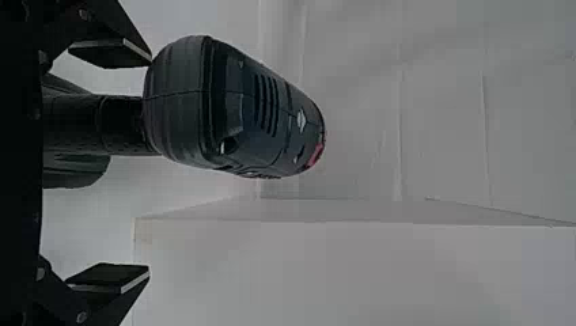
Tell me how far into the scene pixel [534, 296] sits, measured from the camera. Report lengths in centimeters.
Estimated at 23.5 cm.
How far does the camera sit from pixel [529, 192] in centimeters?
It's 77.7 cm away.
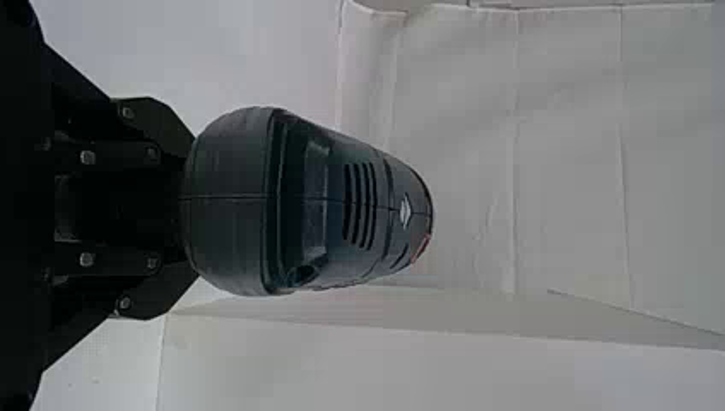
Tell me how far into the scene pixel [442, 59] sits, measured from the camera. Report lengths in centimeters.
Estimated at 86.9 cm.
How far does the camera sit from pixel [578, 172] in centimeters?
It's 80.1 cm away.
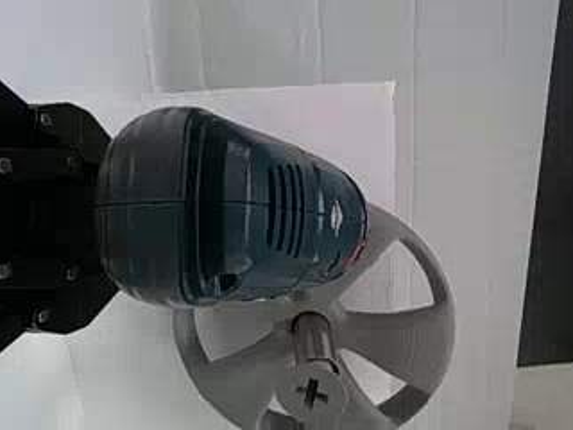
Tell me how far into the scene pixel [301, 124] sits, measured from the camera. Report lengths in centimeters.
Estimated at 41.4 cm.
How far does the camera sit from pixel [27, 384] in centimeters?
It's 48.1 cm away.
